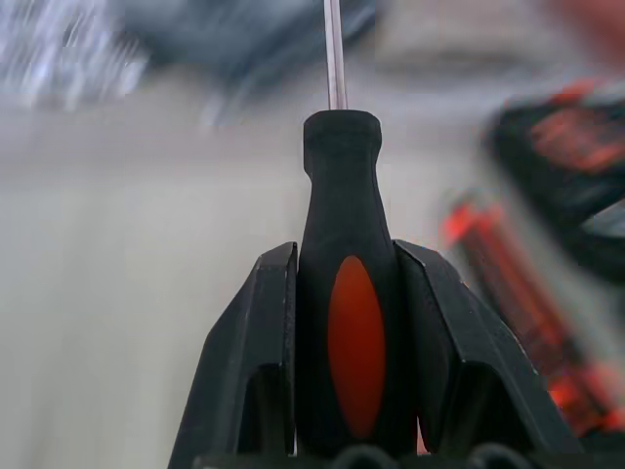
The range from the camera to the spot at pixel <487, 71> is 32.1 centimetres.
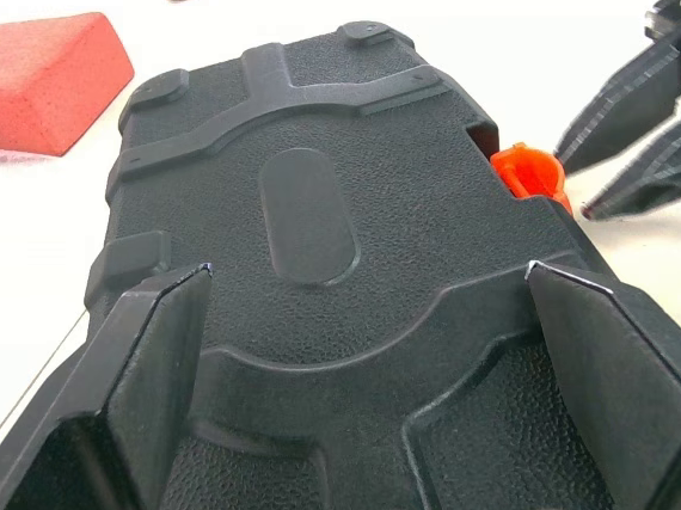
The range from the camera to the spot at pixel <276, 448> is 8.8 centimetres.
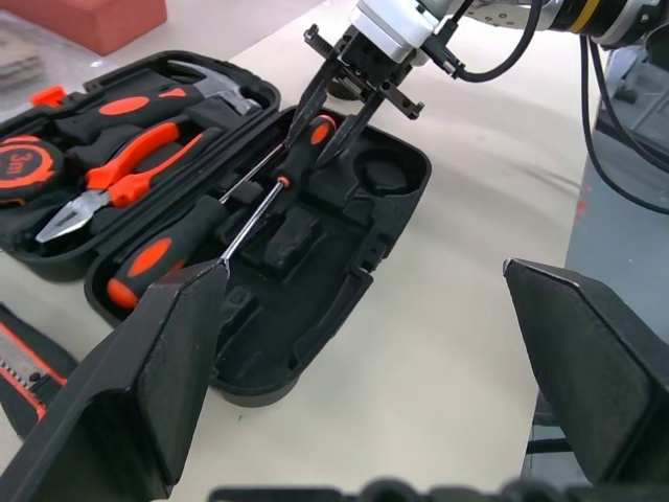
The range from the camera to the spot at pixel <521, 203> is 35.1 centimetres.
